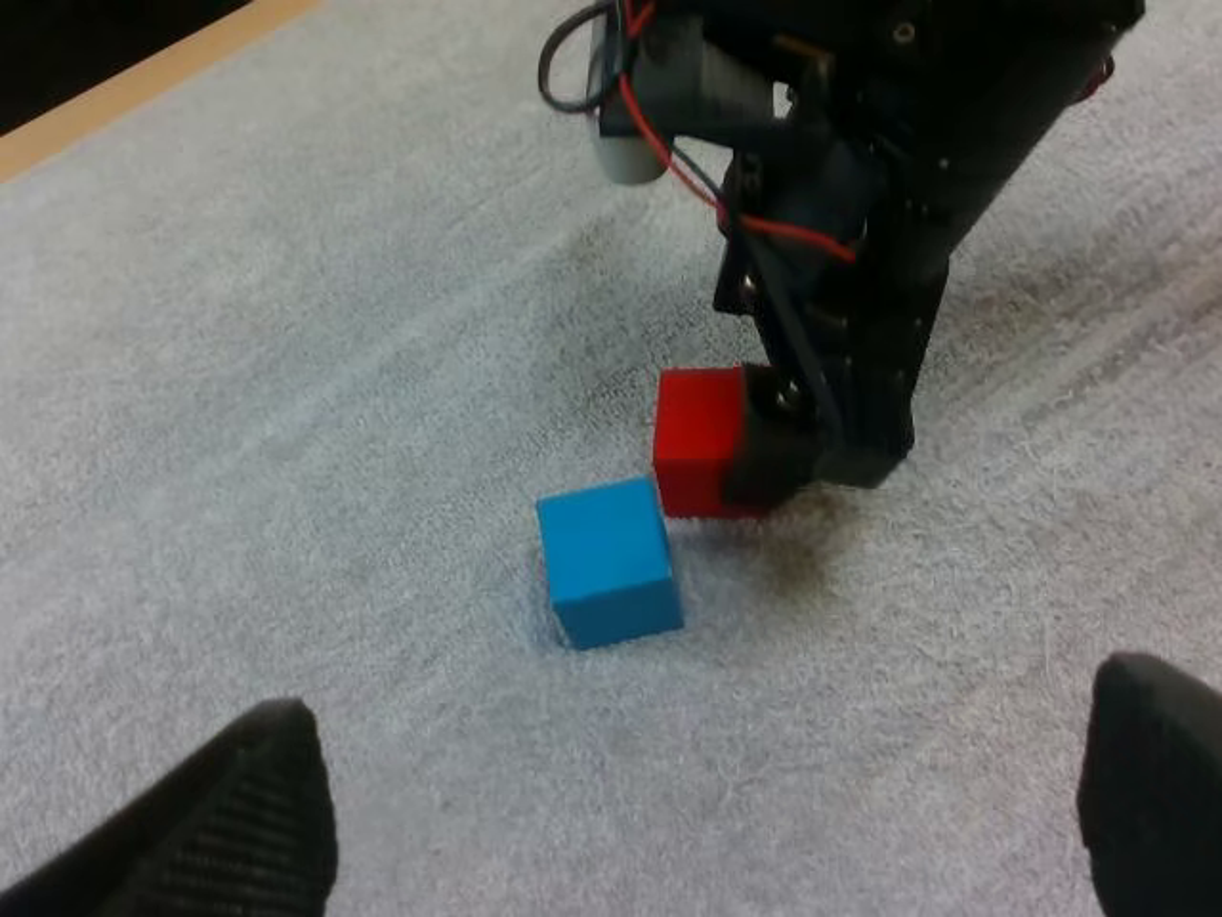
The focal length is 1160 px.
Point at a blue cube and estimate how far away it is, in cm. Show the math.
Location: (608, 562)
Edges: (590, 487), (624, 640)
Size in the image = sqrt((624 - 590)^2 + (640 - 487)^2) = 157 px
True size: about 5.2 cm
Distance from the camera = focal length * true size / size in the image = 1160 * 5.2 / 157 = 38.4 cm
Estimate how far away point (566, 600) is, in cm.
35.7
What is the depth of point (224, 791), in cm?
8.1
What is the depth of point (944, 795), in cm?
34.6
